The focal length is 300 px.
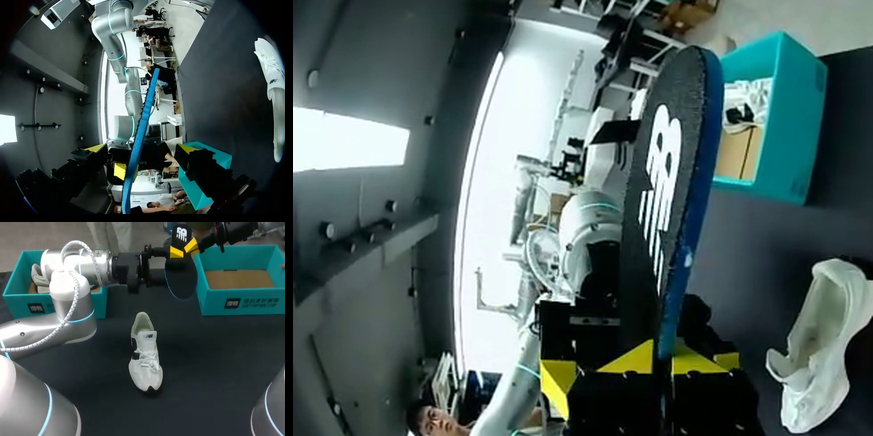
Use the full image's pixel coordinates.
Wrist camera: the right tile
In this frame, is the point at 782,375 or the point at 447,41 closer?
the point at 782,375

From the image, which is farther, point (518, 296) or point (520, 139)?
point (520, 139)

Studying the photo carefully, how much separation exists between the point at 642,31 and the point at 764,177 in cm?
345.3

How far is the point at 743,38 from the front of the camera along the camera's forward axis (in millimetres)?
1925

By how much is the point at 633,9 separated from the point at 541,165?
3.60 meters

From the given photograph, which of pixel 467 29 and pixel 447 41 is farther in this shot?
pixel 467 29

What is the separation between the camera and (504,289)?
495.0 centimetres

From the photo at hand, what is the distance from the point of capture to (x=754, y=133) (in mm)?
589

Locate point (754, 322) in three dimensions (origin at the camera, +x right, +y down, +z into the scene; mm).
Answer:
(334, 211, 495)

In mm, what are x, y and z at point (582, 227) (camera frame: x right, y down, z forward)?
(-1, 10, 322)

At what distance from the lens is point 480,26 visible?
13.448 feet

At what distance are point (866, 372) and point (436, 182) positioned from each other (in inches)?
207.38

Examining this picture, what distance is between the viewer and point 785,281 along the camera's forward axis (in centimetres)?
43.6

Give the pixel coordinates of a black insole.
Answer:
[666, 188]

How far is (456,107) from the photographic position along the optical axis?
14.314ft

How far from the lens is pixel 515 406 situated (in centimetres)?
52.1

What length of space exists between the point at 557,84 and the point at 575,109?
81.6cm

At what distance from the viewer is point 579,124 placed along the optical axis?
4260 mm
